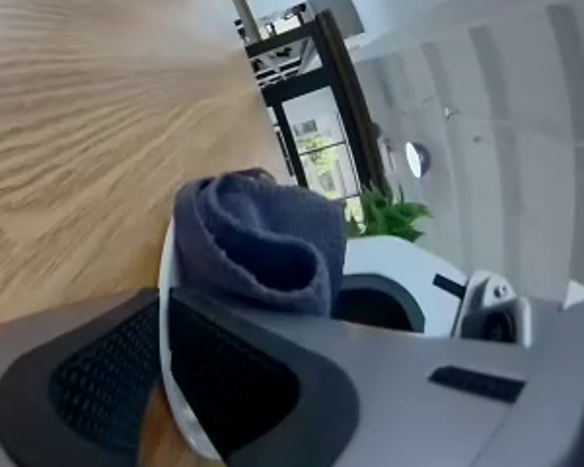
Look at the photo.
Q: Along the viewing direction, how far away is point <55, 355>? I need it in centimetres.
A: ~6 cm
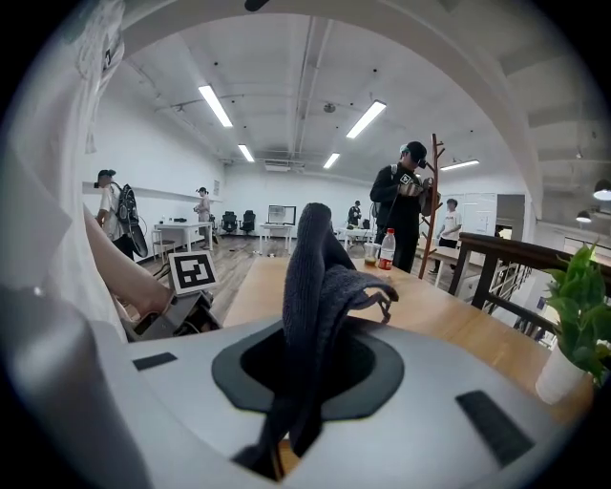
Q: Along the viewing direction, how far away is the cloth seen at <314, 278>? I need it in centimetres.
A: ~8 cm
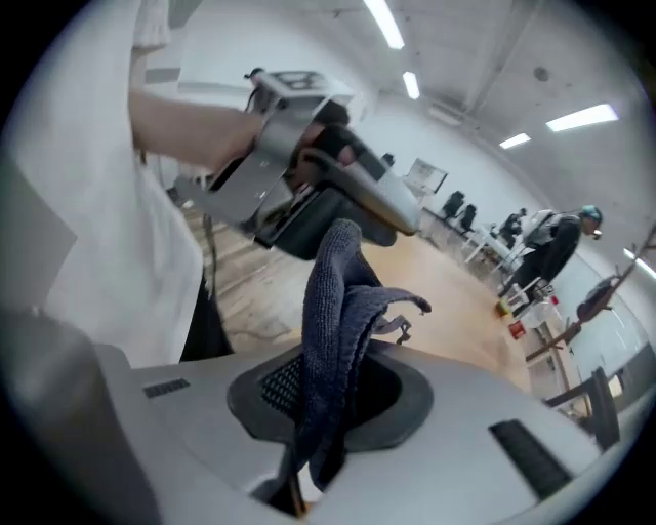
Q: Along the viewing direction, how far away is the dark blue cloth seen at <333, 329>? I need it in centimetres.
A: ~8 cm
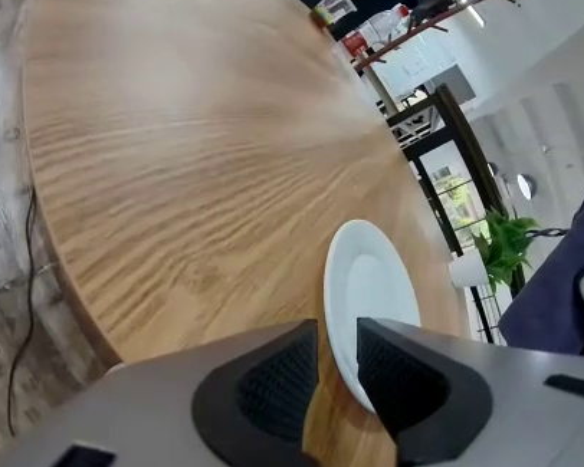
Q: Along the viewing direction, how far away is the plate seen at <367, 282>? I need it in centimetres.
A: ~16 cm
